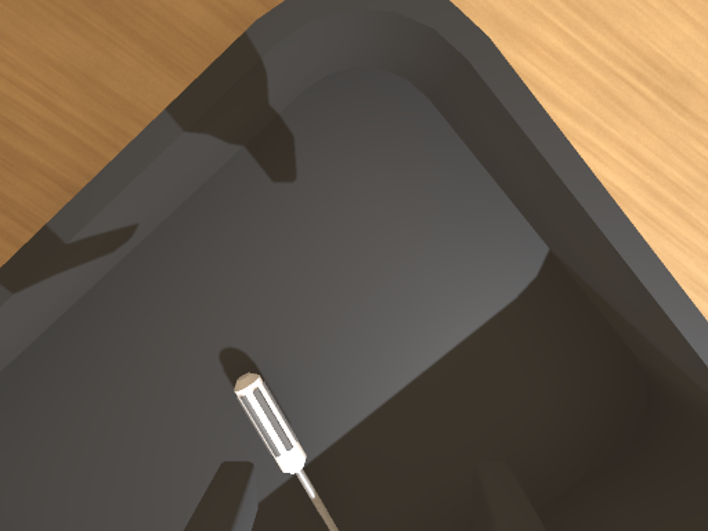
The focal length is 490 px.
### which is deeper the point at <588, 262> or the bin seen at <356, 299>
In terms of distance to the camera, between the point at <588, 262> and the bin seen at <356, 299> the larger belongs to the bin seen at <356, 299>.

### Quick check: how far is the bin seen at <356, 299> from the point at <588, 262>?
The distance separating the bin seen at <356, 299> and the point at <588, 262> is roughly 7.7cm.

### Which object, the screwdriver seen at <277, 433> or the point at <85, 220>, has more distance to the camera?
Between the screwdriver seen at <277, 433> and the point at <85, 220>, the object deeper in the scene is the screwdriver seen at <277, 433>.

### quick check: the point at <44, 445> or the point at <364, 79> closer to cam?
Looking at the point at <44, 445> and the point at <364, 79>, what sits nearer the lens is the point at <364, 79>.

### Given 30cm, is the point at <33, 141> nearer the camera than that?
Yes

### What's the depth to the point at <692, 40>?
The scene depth at the point at <692, 40> is 16.4cm.

